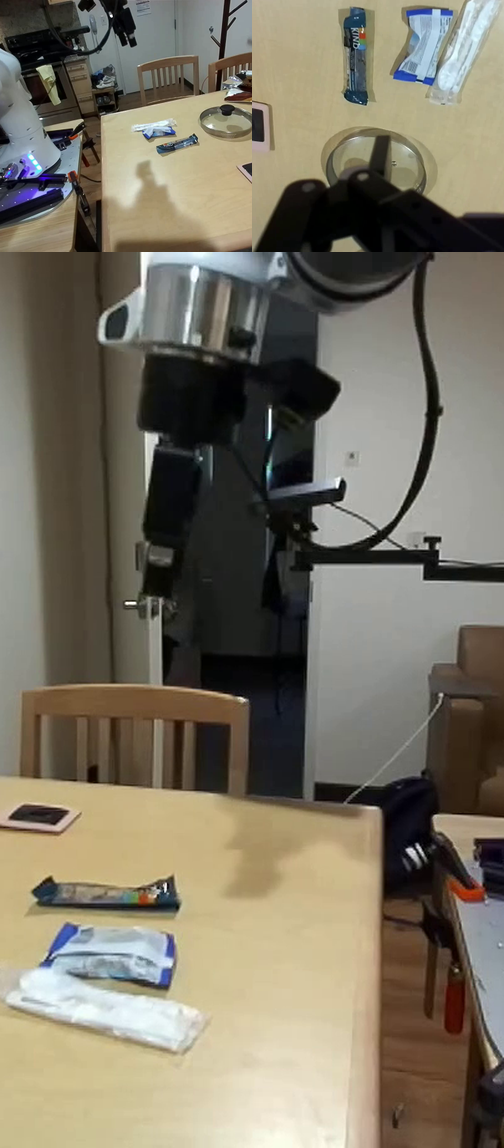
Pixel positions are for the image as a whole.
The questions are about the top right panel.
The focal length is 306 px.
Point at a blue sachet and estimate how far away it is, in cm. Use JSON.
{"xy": [425, 44], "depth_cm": 48.2}
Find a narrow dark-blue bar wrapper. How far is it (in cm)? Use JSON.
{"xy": [355, 58], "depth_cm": 50.8}
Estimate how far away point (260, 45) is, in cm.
52.7
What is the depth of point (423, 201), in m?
0.093
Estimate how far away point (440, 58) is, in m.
0.518
